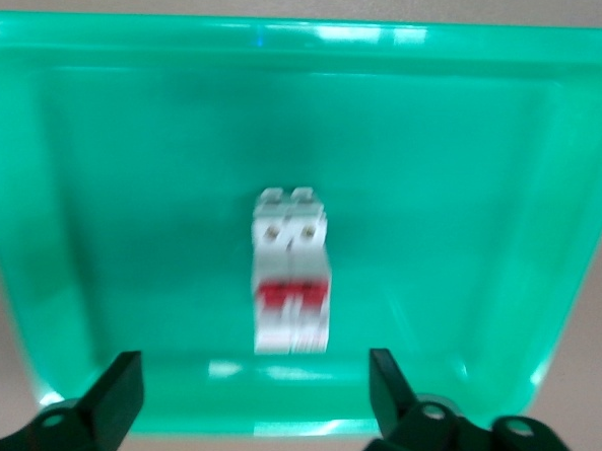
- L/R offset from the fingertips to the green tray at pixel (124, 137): 7.6 cm to the left
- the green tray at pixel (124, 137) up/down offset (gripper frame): 9.6 cm up
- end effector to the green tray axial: 6.5 cm
